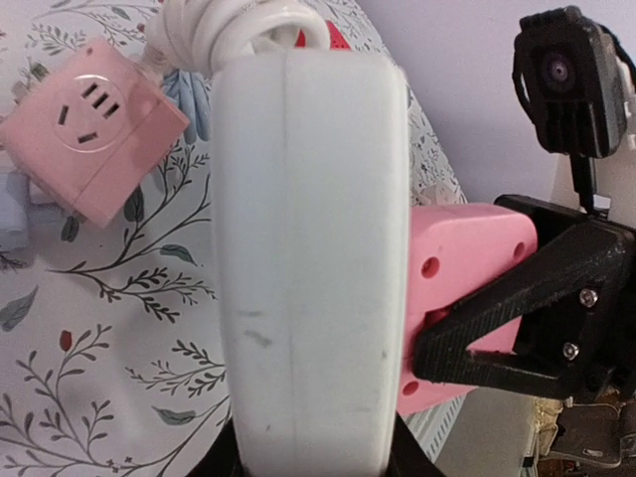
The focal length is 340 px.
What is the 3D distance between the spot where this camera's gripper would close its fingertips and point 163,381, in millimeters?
129

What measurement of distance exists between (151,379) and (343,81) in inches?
7.67

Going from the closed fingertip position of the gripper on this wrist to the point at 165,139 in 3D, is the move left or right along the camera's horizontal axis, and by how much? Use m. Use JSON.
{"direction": "left", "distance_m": 0.061}

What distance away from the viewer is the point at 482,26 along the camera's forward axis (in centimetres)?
54.5

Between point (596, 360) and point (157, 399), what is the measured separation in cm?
21.8

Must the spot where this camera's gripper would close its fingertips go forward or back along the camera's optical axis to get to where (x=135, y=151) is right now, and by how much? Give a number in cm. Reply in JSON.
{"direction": "forward", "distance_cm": 2.8}

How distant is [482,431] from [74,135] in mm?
599

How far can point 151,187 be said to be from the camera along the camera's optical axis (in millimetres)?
210

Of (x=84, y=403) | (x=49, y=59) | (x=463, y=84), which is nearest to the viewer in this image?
(x=84, y=403)

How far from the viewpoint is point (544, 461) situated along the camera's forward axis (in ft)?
3.402

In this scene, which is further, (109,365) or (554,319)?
(109,365)

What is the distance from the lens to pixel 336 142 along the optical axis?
4.5cm

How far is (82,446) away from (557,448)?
1686mm

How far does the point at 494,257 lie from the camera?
88 mm

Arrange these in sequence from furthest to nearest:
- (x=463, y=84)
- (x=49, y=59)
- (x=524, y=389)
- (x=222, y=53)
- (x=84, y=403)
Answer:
(x=463, y=84) > (x=49, y=59) > (x=84, y=403) > (x=524, y=389) > (x=222, y=53)

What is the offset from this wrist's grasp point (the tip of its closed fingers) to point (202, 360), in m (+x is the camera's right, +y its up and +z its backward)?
(-0.072, -0.028, -0.106)

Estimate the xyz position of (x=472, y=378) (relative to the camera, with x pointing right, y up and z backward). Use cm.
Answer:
(4.7, -4.3, -8.8)

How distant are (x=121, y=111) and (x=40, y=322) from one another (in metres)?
0.122

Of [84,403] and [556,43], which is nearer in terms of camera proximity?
[556,43]

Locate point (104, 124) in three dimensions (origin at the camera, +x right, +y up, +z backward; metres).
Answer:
(-0.082, 0.043, -0.111)

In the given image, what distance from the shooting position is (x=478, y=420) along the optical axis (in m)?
0.429

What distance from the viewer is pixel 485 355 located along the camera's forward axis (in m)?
0.091

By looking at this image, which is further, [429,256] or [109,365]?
[109,365]

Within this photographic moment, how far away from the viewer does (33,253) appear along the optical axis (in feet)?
0.473

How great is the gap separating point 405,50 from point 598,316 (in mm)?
729

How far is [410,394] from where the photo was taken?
0.304 ft

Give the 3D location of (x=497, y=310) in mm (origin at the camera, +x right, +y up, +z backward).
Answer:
(49, -21, -81)
